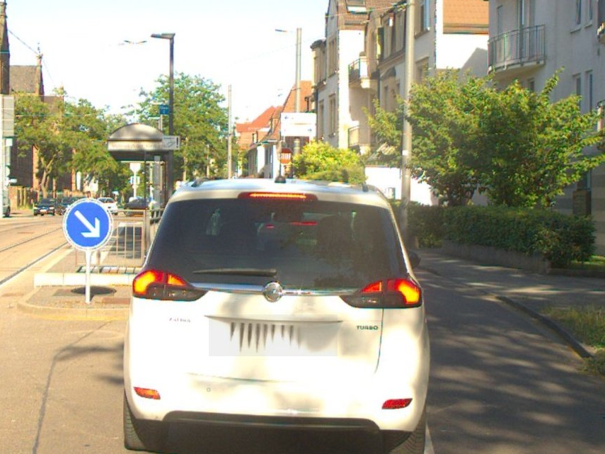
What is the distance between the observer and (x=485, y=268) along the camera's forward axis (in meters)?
25.3

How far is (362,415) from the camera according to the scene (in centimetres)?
618

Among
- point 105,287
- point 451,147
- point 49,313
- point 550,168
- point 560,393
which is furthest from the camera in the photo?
point 451,147

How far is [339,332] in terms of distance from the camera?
20.6 feet

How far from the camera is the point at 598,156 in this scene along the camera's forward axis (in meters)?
28.6

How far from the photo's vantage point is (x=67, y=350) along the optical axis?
11232 mm

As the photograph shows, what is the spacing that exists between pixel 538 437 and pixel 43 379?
4097mm

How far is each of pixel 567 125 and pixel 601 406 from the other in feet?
64.6

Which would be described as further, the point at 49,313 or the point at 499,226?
the point at 499,226

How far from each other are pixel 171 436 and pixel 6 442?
146cm

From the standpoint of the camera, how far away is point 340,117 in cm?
6724

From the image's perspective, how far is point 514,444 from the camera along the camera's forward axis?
761cm

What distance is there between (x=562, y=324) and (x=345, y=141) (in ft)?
174

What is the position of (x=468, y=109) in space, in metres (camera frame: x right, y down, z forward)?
(5.10, -3.47, 35.68)

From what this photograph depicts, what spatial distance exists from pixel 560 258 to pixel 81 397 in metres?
16.8

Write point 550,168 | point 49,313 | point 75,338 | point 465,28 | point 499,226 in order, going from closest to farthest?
point 75,338
point 49,313
point 499,226
point 550,168
point 465,28

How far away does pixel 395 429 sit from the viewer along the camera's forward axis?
21.7 feet

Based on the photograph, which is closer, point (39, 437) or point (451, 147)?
point (39, 437)

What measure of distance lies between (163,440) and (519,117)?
23632mm

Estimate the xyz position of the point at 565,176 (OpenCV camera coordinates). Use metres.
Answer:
(6.56, -1.20, 29.10)

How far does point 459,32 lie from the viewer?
50.2m

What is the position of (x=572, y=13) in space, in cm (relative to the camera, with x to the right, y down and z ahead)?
(816, -615, 3507)

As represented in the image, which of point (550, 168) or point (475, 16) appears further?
point (475, 16)
